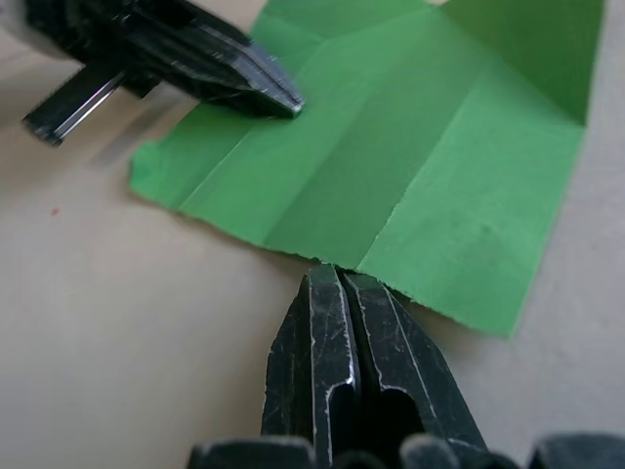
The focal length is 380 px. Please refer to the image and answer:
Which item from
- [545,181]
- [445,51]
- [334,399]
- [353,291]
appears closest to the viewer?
[334,399]

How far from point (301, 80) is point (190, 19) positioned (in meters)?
0.049

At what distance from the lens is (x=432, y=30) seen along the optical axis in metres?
0.148

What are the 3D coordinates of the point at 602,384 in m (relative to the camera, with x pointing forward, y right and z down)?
(0.078, 0.060, 0.032)

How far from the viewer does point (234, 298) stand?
4.48 inches

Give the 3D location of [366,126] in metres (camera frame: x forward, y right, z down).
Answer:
(0.131, 0.018, -0.036)

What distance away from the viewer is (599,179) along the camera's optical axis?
10.6cm

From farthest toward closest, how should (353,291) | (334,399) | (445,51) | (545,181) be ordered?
(445,51), (545,181), (353,291), (334,399)

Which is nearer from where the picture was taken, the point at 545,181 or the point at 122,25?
the point at 545,181

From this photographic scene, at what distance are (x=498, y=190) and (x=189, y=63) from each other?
0.120 m

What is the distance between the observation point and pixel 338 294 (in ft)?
0.251

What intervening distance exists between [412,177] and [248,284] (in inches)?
2.29

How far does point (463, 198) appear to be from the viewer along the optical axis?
0.103 meters

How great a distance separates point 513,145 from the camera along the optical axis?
0.112m

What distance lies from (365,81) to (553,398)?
0.117m

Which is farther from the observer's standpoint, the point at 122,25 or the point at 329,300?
the point at 122,25

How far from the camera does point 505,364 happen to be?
84 millimetres

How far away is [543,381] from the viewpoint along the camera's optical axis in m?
0.081

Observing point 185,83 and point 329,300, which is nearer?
point 329,300

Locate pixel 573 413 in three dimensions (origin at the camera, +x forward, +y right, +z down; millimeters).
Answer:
(77, 53, 37)

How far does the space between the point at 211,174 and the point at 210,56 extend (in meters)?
0.044

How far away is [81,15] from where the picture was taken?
0.154 meters
